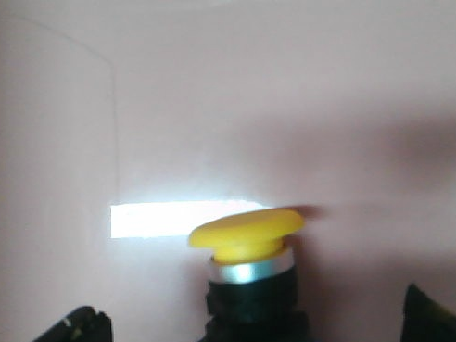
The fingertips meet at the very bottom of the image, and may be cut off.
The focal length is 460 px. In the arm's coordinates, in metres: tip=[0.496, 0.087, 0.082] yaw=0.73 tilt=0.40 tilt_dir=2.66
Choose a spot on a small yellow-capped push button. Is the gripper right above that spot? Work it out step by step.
Small yellow-capped push button: at (240, 238)
Going straight down, the gripper lands at: (267, 314)
Offset right in the image ≈ -0.007 m
Offset up in the image ≈ 0.024 m
Image right, in the arm's axes = (cos(yaw), sin(yaw)) = (cos(0.73), sin(0.73)) = (0.745, 0.667)
Image up, in the arm's axes = (-sin(yaw), cos(yaw)) = (-0.667, 0.745)
Move = offset right * image right + offset up * image up = -0.007 * (0.745, 0.667) + 0.024 * (-0.667, 0.745) = (-0.021, 0.013) m
Goal = tip + move = (0.496, 0.087) + (-0.021, 0.013) = (0.475, 0.100) m
Distance to move = sqrt((-0.021)^2 + 0.013^2) = 0.025 m
Lined up (within 0.02 m)? 0.025 >= 0.02, so no
